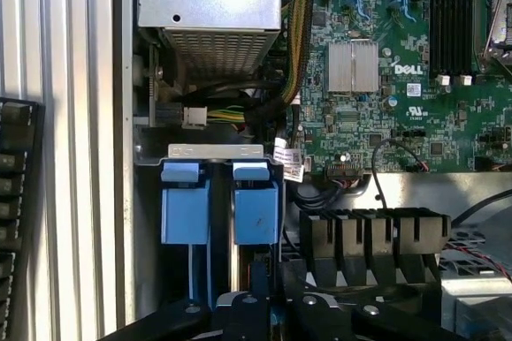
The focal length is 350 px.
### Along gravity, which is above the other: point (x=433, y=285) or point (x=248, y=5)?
Point (x=248, y=5) is higher.

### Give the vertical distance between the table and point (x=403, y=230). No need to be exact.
It's 9 cm up.

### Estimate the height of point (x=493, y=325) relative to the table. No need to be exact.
Its height is 13 cm.

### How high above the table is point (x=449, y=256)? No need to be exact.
Its height is 7 cm.

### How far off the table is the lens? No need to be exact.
It's 32 cm up.

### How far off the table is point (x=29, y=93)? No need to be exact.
Its height is 0 cm.

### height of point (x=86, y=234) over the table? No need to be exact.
It's 0 cm up.

